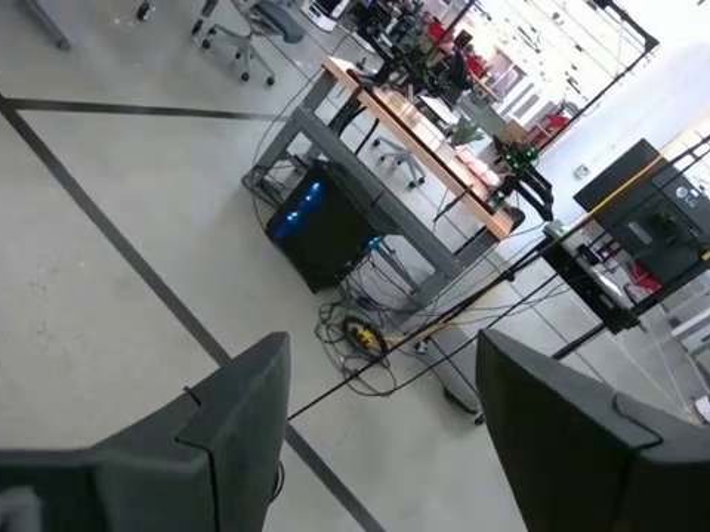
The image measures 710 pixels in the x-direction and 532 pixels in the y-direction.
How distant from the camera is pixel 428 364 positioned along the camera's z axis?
268.8 cm

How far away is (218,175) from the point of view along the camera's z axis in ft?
8.45

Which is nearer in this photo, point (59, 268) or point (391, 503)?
point (59, 268)

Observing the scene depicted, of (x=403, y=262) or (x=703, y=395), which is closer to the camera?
(x=403, y=262)

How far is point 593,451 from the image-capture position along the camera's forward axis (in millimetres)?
65

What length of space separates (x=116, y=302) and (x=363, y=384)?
3.665 ft

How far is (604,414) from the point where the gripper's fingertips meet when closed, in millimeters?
51

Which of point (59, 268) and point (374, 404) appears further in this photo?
point (374, 404)

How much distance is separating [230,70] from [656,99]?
113.86 inches

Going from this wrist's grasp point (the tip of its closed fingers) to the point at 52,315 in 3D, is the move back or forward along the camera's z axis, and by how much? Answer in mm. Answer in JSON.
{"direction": "forward", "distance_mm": 1288}

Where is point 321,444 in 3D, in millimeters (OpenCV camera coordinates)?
(-127, 670, 1788)

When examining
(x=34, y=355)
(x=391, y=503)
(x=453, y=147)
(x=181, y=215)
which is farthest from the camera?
(x=453, y=147)

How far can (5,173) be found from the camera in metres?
1.63

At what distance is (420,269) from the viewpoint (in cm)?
279.0

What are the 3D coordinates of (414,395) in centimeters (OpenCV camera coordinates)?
(29.6, 64.7, 240.1)

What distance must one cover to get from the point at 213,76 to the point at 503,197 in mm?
2226

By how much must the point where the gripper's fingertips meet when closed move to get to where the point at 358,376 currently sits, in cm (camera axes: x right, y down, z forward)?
(0.8, 47.3, 203.0)

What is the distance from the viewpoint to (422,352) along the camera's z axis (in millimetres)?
2706

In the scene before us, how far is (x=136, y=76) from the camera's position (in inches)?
106.31

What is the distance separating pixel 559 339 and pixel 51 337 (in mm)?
3851

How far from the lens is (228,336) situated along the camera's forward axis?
1827 mm

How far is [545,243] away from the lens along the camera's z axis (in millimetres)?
2346

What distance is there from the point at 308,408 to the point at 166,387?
58.0 cm

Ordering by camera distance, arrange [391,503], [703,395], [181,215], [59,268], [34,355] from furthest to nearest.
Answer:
[703,395]
[181,215]
[391,503]
[59,268]
[34,355]

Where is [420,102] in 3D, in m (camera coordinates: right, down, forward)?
(0.353, -0.886, 2.613)

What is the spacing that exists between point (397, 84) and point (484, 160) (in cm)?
64.3

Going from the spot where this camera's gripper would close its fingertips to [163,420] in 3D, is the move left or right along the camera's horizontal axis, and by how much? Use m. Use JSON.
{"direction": "left", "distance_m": 0.032}
